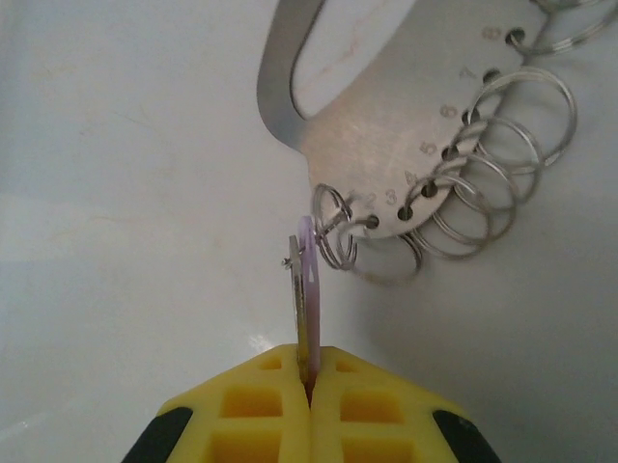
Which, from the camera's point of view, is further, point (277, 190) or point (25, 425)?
point (25, 425)

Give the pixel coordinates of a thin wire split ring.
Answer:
(521, 116)

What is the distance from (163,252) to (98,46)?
113 millimetres

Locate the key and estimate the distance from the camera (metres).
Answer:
[307,290], 0.074 metres

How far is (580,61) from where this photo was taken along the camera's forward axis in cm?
8.6

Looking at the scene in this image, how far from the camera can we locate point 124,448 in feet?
0.532

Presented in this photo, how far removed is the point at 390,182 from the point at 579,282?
0.166ft

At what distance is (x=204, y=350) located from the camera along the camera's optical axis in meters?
0.141

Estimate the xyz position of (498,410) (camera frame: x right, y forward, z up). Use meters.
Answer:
(0.047, 0.091, -0.044)

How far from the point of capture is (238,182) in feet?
0.445

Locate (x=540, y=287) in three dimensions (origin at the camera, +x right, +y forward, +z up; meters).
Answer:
(0.054, 0.088, -0.013)

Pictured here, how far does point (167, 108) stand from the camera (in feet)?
0.514

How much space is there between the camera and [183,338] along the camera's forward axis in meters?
0.146

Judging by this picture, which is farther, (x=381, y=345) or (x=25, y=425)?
(x=25, y=425)

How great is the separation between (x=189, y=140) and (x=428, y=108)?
9.2cm

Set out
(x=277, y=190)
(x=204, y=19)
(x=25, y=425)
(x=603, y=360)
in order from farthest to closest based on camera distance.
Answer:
(x=25, y=425) → (x=204, y=19) → (x=277, y=190) → (x=603, y=360)

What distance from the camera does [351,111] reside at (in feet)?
0.374

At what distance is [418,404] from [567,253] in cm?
5.1

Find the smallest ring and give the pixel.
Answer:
[333, 234]

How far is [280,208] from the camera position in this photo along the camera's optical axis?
126 mm
